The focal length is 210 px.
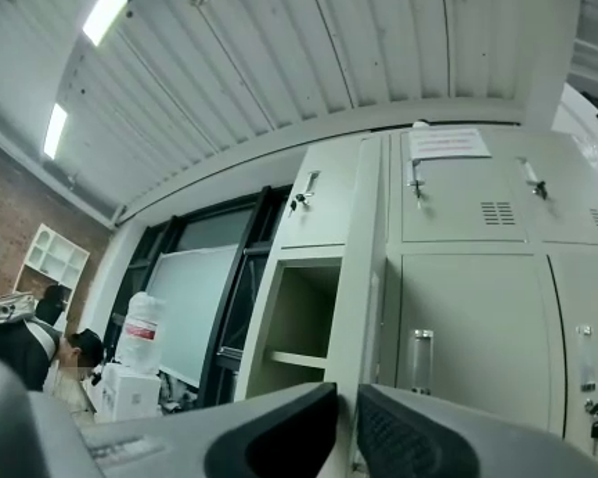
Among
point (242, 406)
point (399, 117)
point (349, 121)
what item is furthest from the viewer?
point (349, 121)

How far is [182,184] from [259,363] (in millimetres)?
2704

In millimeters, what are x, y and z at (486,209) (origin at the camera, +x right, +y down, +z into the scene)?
(390, -81, 340)

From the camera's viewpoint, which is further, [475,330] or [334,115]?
[334,115]

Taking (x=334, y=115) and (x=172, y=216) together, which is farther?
(x=172, y=216)

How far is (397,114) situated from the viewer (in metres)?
1.39

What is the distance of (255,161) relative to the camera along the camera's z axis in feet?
6.50

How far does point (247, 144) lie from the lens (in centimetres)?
211.4

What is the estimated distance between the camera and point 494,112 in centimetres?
103.2

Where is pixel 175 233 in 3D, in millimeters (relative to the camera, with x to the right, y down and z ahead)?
(-1764, -122, 2932)

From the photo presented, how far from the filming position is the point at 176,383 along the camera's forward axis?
169.1 centimetres

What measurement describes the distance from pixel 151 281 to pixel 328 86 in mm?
2862

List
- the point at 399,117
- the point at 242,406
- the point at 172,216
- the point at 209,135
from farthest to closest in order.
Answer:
1. the point at 172,216
2. the point at 209,135
3. the point at 399,117
4. the point at 242,406

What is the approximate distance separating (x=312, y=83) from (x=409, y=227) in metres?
1.64

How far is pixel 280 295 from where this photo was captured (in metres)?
0.51

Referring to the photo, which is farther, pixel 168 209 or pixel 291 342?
pixel 168 209

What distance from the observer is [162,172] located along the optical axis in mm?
2749

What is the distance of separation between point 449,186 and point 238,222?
213.0 cm

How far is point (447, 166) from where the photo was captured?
0.45m

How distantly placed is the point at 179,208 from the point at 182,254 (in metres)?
0.73

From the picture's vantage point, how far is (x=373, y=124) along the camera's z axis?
1466mm

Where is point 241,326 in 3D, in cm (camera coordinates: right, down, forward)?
(-46.5, 65.5, 154.8)

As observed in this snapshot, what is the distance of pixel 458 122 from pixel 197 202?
2.81 metres
